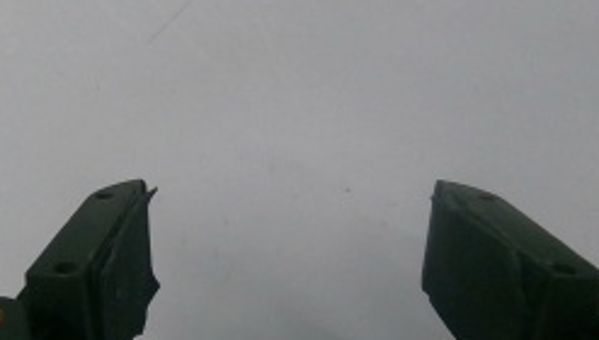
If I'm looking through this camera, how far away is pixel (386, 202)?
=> Approximately 5.9 inches
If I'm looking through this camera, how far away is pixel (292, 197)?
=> Approximately 6.0 inches
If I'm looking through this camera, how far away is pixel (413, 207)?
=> Approximately 5.8 inches
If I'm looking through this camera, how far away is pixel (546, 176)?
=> Approximately 6.1 inches
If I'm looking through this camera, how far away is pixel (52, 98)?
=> Approximately 7.3 inches
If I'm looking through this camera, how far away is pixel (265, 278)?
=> Approximately 5.3 inches
